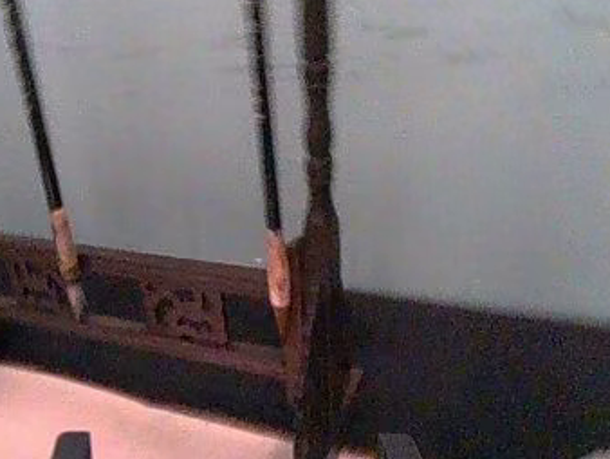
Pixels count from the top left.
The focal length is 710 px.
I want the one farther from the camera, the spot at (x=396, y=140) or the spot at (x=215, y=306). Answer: spot at (x=396, y=140)
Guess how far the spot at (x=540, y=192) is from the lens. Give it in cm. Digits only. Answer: 45.2
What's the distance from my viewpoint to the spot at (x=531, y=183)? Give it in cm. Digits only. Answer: 45.1
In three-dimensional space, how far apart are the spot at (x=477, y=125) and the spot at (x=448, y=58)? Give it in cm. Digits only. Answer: 4.4
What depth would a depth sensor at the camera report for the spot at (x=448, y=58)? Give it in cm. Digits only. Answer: 43.1
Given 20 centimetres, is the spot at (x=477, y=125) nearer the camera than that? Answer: No.
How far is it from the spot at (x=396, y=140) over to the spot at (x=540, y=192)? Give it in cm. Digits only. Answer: 9.1
